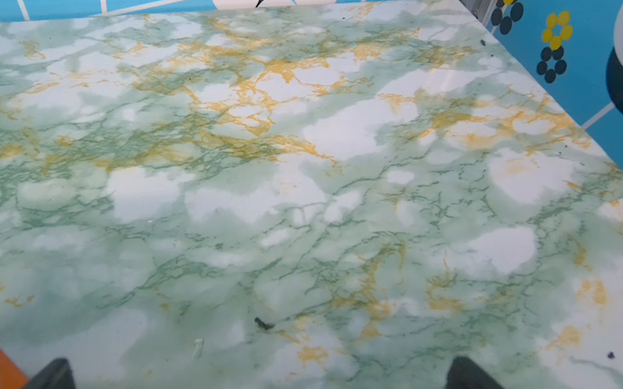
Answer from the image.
Question: What distance separates the spot at (21, 61) from the camera?
Answer: about 0.289 meters

Question: Give the 3D distance separating the spot at (201, 0) and the spot at (325, 210).
Answer: about 0.298 meters

Question: Is it the case that the spot at (201, 0) lies farther from the camera than the spot at (404, 85)? True or false?
Answer: true

Question: Need depth of the spot at (325, 210) from the camera.
Answer: about 0.229 meters

Question: Let me know the depth of the spot at (370, 104).
Answer: about 0.293 meters

